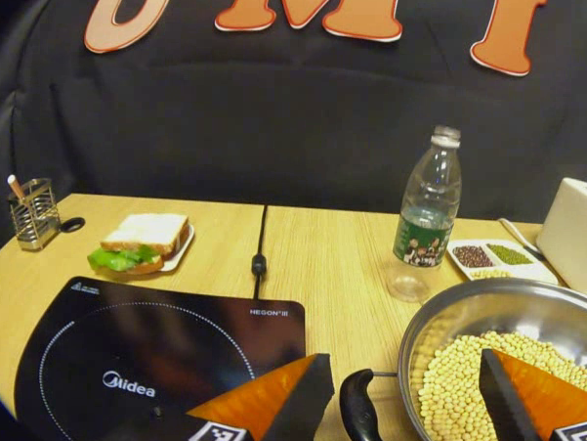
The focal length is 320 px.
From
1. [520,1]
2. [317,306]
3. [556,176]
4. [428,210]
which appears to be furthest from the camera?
[556,176]

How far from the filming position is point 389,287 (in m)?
0.33

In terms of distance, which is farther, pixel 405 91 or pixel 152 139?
pixel 152 139

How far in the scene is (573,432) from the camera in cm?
3.9

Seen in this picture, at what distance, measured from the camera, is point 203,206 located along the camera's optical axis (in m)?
0.54

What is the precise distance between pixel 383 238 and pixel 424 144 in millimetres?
249

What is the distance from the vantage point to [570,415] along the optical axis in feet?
0.17

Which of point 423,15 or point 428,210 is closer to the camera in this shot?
point 428,210

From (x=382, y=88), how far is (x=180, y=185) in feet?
1.50

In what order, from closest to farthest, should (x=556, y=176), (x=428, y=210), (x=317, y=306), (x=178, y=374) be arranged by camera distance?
(x=178, y=374) → (x=428, y=210) → (x=317, y=306) → (x=556, y=176)

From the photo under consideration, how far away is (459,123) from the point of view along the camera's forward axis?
51.9 centimetres

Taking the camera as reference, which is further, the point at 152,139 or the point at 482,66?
the point at 152,139

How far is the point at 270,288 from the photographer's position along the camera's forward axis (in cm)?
33.9

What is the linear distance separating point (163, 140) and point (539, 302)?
2.266 ft

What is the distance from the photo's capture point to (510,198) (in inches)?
22.84

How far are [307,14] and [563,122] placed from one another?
1.982ft

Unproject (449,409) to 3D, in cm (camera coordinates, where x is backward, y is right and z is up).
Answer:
(-16.8, 9.9, -15.9)

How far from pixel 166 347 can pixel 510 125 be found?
2.277 ft

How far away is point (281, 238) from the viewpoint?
447mm

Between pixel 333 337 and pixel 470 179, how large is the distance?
19.83 inches

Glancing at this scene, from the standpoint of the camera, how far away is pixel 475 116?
1.661 ft

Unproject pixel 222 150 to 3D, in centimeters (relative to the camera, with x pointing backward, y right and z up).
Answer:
(-59.6, -14.7, 15.2)

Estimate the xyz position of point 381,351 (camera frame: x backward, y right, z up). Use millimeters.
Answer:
(-252, 72, -135)
